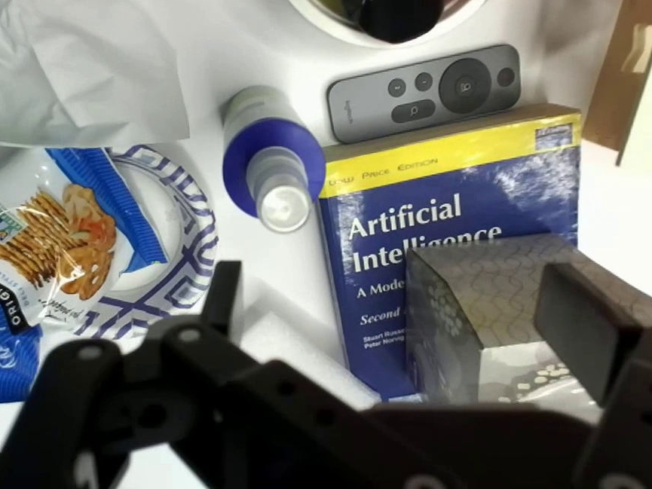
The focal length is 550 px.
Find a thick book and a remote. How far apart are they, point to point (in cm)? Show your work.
Thick book: at (470, 181), depth ≈ 38.0 cm
Remote: at (433, 92), depth ≈ 39.3 cm
Offset in the image plane ≈ 6.8 cm
Depth offset = 39.3 - 38.0 = 1.3 cm
Distance = sqrt(offset in the image plane^2 + depth offset^2) = sqrt(6.8^2 + 1.3^2) = 6.9 cm
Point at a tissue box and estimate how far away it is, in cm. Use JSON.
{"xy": [483, 359], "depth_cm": 27.9}
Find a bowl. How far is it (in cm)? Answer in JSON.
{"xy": [316, 0], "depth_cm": 32.2}
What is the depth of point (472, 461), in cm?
8.4
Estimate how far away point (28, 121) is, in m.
0.32
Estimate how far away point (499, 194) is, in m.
0.39
